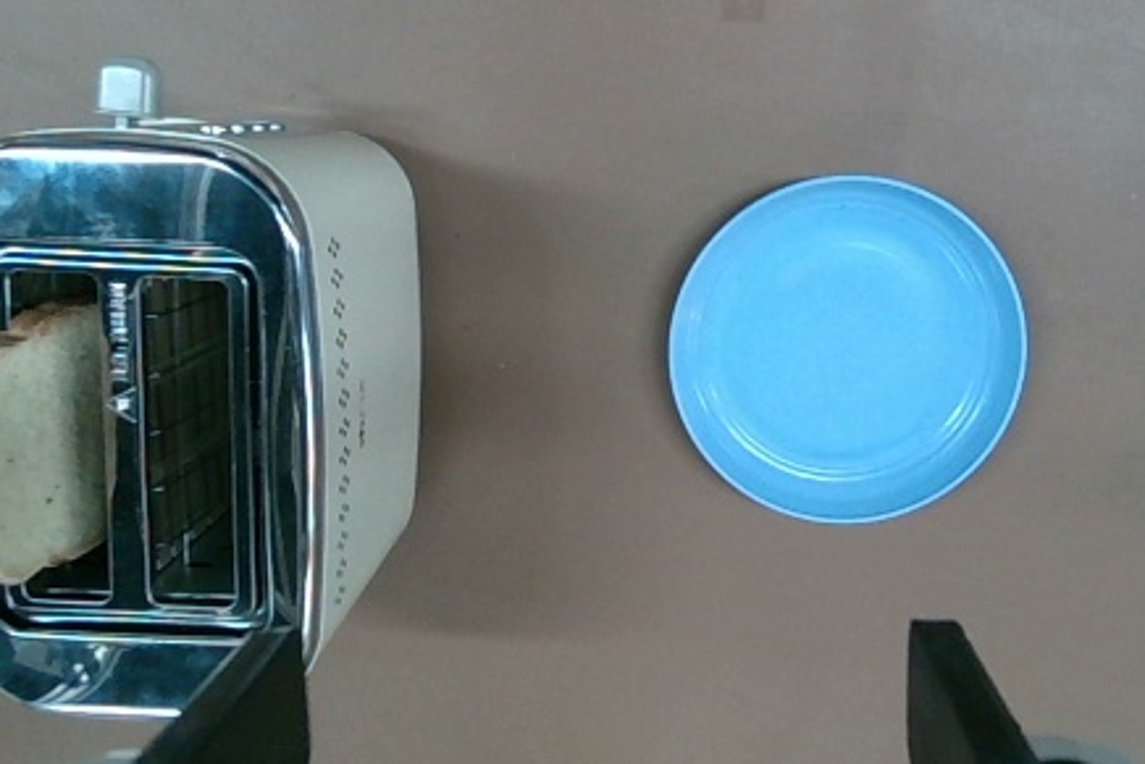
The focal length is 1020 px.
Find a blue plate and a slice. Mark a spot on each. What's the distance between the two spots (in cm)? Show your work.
Blue plate: pixel (846, 329), depth: about 58.1 cm
Slice: pixel (19, 455), depth: about 38.7 cm
Offset across the image: about 35.1 cm
Depth offset = 58.1 - 38.7 = 19.4 cm
Distance = sqrt(offset across the image^2 + depth offset^2) = sqrt(35.1^2 + 19.4^2) = 40.1 cm
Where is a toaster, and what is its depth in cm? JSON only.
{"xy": [240, 253], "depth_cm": 39.5}
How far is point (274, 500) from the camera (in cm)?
41.5
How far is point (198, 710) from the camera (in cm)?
12.4
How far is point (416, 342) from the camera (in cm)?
56.0
